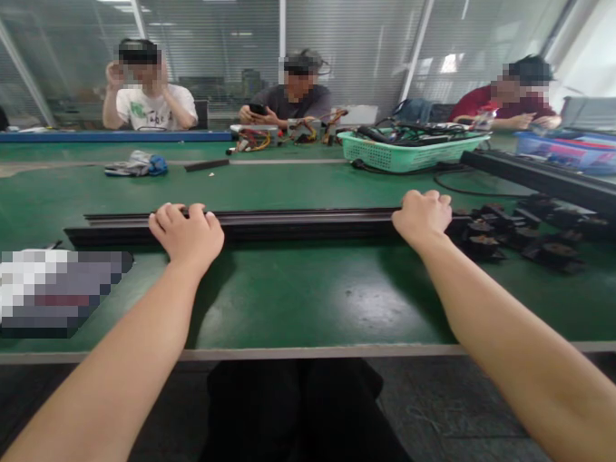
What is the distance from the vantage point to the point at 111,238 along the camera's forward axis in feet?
1.351

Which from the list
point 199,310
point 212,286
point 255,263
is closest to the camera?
point 199,310

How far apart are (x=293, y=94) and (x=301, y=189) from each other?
1258 mm

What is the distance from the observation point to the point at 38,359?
227 millimetres

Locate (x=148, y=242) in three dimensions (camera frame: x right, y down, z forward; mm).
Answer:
(-249, 23, 415)

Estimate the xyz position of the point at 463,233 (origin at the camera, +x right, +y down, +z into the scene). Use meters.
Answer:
(0.250, 0.006, 0.492)

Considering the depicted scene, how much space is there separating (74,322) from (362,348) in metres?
0.285

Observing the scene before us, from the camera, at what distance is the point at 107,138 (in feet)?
3.913

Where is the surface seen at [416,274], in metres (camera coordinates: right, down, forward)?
(0.145, 0.079, 0.403)

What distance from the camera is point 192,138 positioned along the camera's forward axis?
1.208 meters

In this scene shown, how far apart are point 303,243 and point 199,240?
0.507 feet

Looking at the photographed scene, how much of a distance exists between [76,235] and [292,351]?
395 mm

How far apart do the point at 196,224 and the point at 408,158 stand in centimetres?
64.5

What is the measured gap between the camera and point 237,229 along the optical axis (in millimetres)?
433

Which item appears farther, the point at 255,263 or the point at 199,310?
the point at 255,263

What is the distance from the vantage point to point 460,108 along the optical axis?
187.2 centimetres

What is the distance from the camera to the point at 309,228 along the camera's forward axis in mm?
453

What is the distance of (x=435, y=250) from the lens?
343mm

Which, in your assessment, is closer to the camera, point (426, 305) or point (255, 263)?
point (426, 305)

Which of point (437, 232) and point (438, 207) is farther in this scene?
point (438, 207)

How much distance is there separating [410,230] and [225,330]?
10.87 inches

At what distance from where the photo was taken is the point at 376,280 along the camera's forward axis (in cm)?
37.9

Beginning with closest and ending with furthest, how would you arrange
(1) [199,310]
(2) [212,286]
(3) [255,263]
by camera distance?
1. (1) [199,310]
2. (2) [212,286]
3. (3) [255,263]
